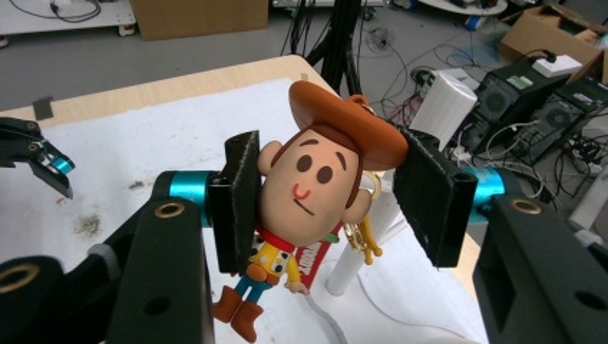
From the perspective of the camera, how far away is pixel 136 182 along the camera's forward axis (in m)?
0.38

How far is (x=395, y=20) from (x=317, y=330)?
8.247ft

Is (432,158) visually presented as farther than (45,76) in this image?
No

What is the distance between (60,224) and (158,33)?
169.7 centimetres

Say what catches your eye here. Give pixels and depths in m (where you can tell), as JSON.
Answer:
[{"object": "cowboy figure keychain", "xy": [311, 189], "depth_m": 0.094}, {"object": "gold clasp", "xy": [363, 240]}]

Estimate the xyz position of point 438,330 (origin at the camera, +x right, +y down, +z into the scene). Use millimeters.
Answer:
(129, 152, 297)

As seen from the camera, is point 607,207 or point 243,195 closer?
point 243,195

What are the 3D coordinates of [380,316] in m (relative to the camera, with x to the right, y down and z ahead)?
(0.074, 0.139, 0.299)

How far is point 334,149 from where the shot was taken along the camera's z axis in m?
0.10

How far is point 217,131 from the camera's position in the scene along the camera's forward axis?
452mm

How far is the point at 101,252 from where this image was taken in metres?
0.07

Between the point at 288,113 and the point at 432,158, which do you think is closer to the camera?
the point at 432,158

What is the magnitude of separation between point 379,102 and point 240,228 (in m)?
1.69

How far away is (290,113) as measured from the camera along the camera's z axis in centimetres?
49.6

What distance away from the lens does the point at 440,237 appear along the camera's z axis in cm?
8.3

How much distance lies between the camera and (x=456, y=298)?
1.089ft

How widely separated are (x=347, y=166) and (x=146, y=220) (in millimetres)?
59

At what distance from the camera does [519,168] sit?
143.1cm
